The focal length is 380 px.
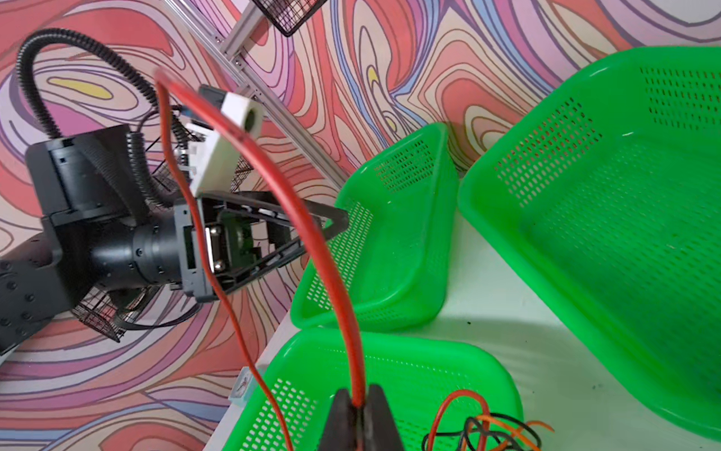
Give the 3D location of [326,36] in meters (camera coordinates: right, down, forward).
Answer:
(-0.065, -0.334, 0.680)

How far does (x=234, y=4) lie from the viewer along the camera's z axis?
728 mm

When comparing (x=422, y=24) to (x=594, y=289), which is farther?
(x=422, y=24)

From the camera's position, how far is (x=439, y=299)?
51.8cm

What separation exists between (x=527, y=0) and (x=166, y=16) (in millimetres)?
738

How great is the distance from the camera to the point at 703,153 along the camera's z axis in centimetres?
39.5

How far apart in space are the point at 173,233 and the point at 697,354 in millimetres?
413

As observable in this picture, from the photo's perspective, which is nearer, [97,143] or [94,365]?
[97,143]

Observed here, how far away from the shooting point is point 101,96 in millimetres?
717

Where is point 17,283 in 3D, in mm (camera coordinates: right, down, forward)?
(-244, 38, 268)

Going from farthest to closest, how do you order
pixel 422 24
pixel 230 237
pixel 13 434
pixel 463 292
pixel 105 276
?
pixel 13 434, pixel 422 24, pixel 463 292, pixel 105 276, pixel 230 237

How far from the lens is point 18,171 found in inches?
25.39

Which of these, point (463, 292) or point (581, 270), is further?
point (463, 292)

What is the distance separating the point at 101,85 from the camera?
0.72 m

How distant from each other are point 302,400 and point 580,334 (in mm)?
399

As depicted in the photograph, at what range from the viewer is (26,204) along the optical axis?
2.135 ft

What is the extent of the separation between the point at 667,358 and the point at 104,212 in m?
0.45

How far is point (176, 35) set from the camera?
798mm

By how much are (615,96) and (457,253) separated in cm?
27.9

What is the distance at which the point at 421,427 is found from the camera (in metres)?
0.43

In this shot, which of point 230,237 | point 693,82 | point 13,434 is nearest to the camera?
point 230,237

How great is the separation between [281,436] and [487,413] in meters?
0.33

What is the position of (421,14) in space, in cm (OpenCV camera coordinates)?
(9.2, -30.0, 54.9)
